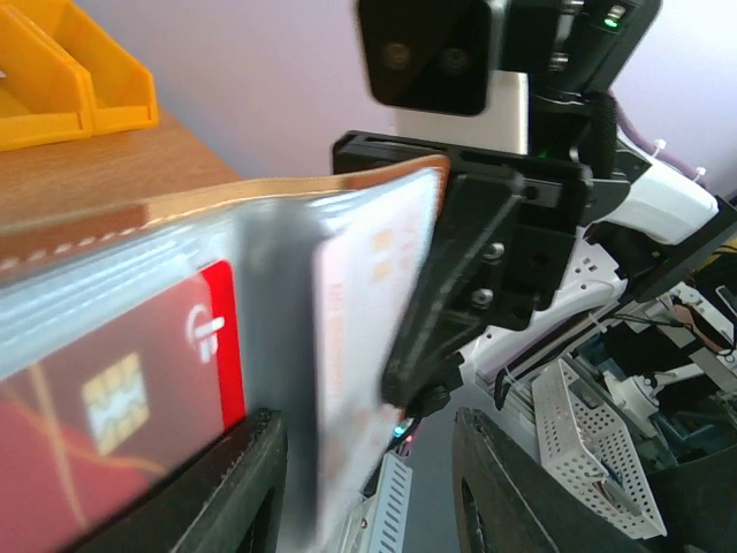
Which has fewer pixel columns between it and the image's left edge: the red card at (x=115, y=380) or the whitish card at (x=371, y=300)? The red card.
Consider two statements: the red card at (x=115, y=380) is to the right of the whitish card at (x=371, y=300), and the red card at (x=115, y=380) is to the left of the whitish card at (x=371, y=300). Which statement holds, the second claim or the first claim? The second claim.
